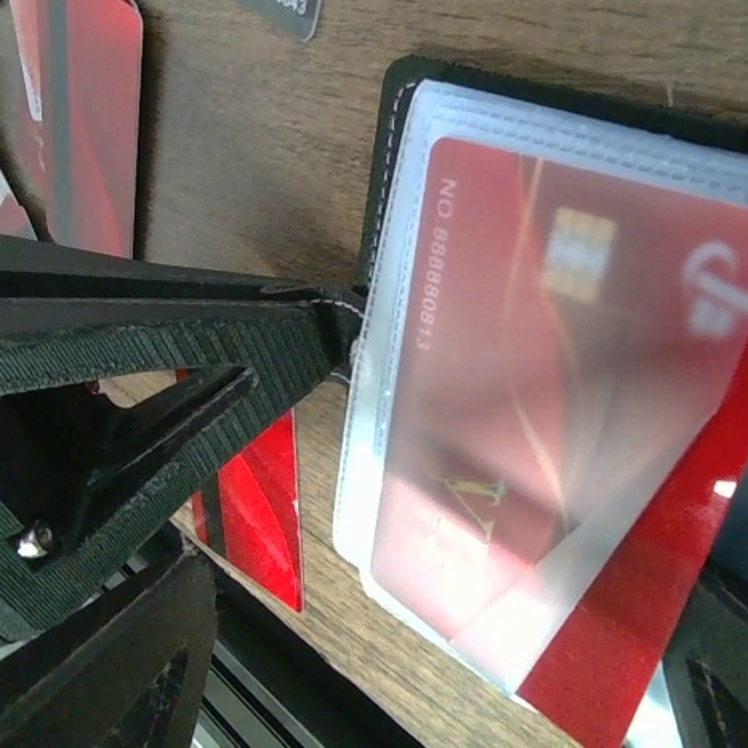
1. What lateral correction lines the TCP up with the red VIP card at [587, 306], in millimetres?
20 millimetres to the right or so.
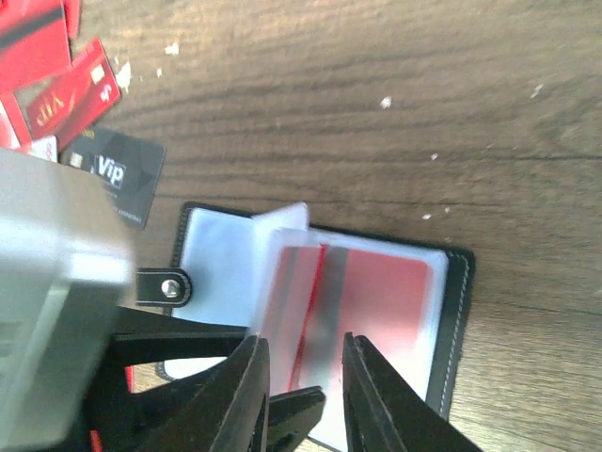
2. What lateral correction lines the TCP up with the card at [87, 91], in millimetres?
153 millimetres to the left or so.
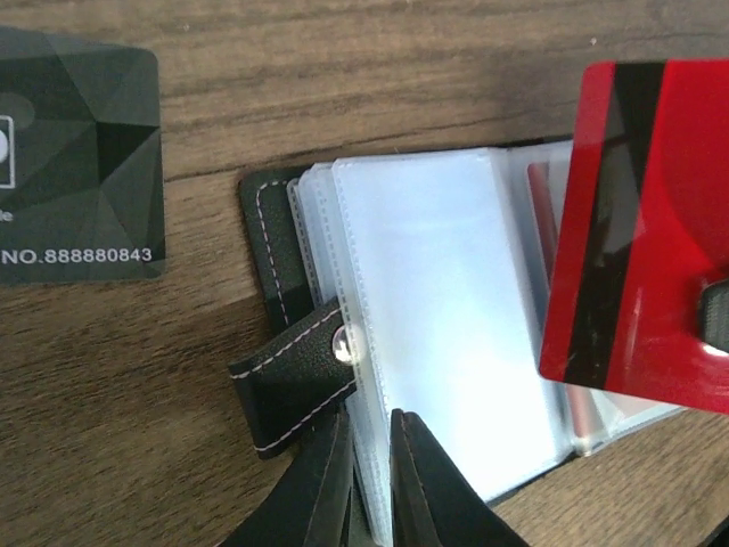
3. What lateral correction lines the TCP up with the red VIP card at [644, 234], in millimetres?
69 millimetres to the right or so.
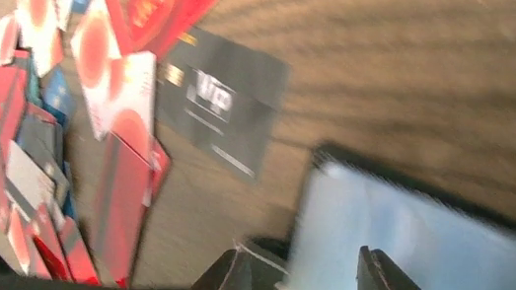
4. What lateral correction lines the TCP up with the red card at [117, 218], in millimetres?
115 millimetres to the left or so.
